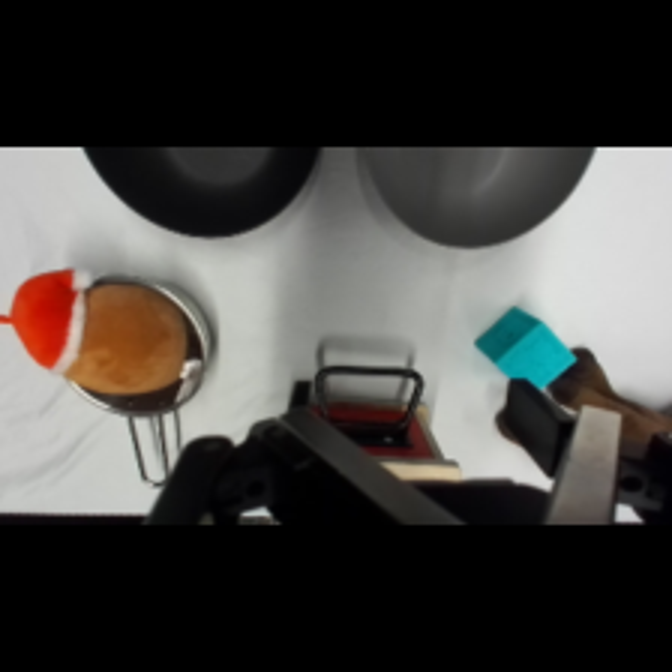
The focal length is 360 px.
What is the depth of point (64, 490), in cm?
42.2
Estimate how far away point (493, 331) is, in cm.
36.9
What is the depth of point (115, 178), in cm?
26.9
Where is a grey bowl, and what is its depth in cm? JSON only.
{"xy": [475, 193], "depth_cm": 33.3}
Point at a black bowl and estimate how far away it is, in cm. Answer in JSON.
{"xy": [202, 187], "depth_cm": 32.0}
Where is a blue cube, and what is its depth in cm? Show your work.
Position in the image: (526, 346)
Endpoints: (495, 321), (554, 380)
Size in pixels = √((554 − 495)² + (380 − 321)²) = 83 px
Physical size ≈ 7.8 cm
Depth = focal length × physical size / size in pixels = 360 × 7.8 / 83 = 33.8 cm
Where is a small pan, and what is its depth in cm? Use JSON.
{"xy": [157, 400], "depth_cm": 34.6}
